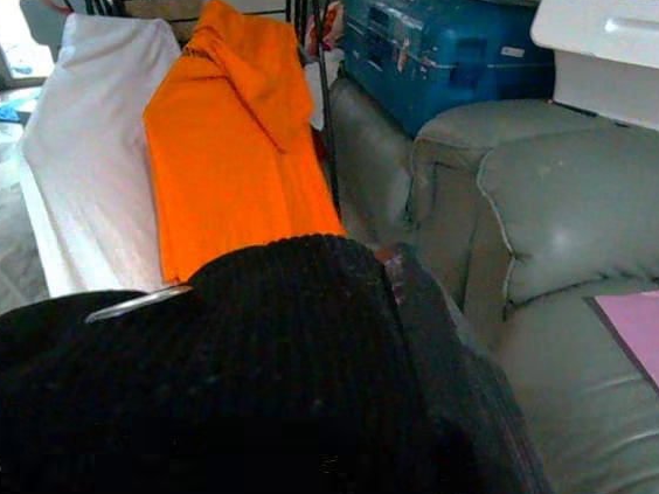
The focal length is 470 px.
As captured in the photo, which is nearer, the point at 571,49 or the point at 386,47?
the point at 571,49

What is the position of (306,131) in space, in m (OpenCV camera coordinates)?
(-0.043, -0.218, 0.892)

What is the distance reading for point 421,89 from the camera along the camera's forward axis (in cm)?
91.8

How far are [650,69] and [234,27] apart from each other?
61.9 cm

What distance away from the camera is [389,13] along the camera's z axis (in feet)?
3.285

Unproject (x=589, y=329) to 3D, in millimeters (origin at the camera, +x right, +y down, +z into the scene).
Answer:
(332, 106, 609)

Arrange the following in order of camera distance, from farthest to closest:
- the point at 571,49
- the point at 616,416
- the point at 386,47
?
the point at 386,47
the point at 571,49
the point at 616,416

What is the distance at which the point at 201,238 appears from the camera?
71.5 centimetres

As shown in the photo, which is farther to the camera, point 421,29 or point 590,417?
point 421,29

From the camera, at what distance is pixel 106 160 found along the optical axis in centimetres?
69.4

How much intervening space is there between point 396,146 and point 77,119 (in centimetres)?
61.5

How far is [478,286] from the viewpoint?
795 mm

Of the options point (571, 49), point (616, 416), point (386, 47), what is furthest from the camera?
point (386, 47)

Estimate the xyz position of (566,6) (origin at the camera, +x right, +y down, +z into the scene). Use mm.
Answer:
(370, -377, 742)

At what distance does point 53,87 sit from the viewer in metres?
0.614

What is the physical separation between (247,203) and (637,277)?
1.924ft

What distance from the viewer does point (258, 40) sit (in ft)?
2.382

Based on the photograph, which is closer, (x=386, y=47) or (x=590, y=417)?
(x=590, y=417)

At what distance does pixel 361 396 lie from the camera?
2.78 inches

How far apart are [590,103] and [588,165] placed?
0.632 feet

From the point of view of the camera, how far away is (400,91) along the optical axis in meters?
1.003

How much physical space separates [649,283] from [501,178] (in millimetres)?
244

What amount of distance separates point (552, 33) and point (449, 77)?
0.613 ft
